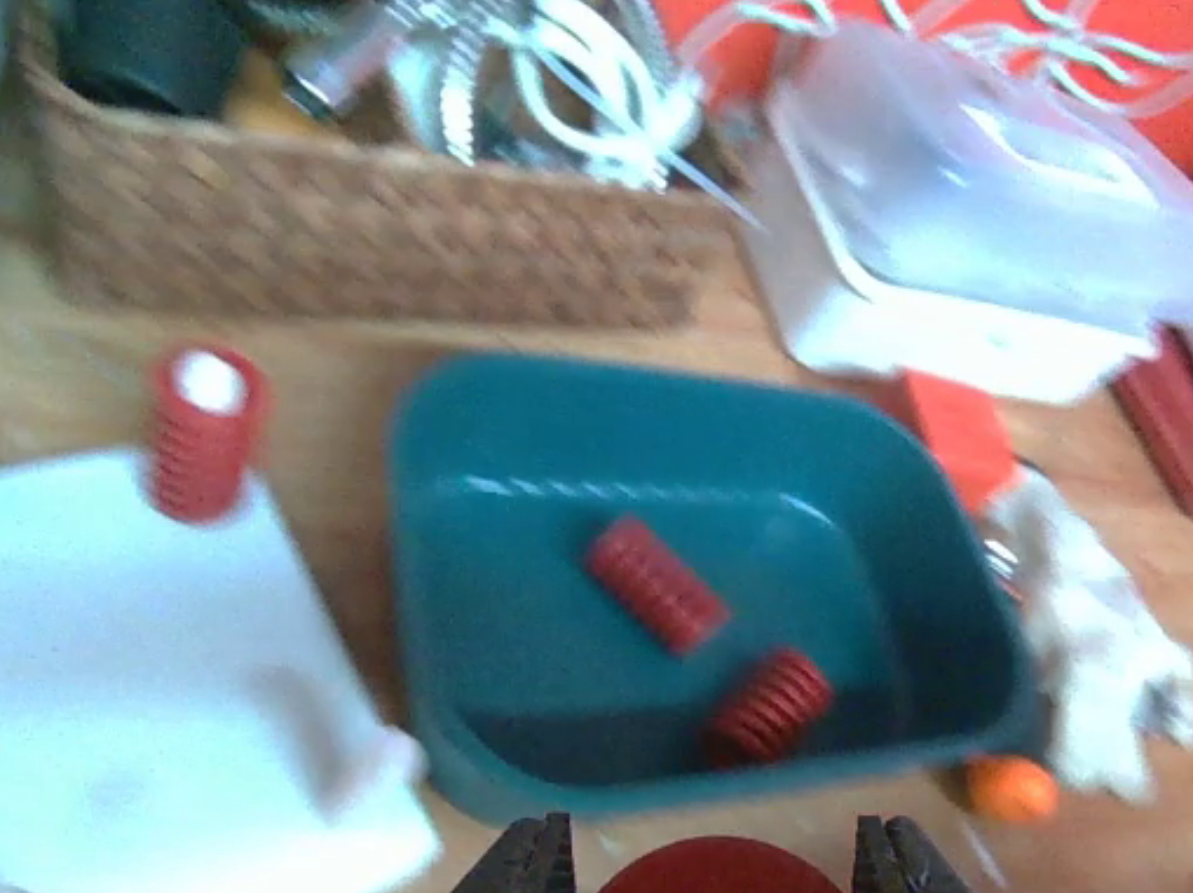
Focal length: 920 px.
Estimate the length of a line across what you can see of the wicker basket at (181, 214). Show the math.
Real span ≈ 24.5 cm
Edges: (45, 148), (664, 325)
Span in the image = √((664 - 45)² + (325 - 148)²) = 644 px
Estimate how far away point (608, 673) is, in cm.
34.6
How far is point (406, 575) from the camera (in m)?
0.258
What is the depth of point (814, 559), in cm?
43.2
